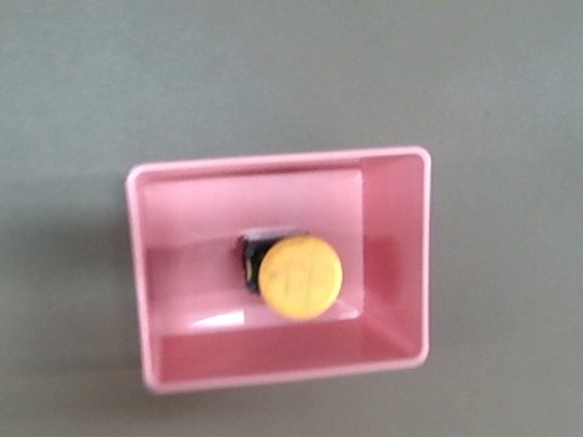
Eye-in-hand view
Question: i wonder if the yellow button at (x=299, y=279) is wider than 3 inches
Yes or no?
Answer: no

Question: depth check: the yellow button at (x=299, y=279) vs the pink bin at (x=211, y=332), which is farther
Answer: Of the yellow button at (x=299, y=279) and the pink bin at (x=211, y=332), the more distant from the viewpoint is the pink bin.

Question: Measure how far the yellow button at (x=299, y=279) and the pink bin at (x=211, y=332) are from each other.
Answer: In the real scene, the yellow button at (x=299, y=279) and the pink bin at (x=211, y=332) are separated by 9.7 centimetres, point to point.

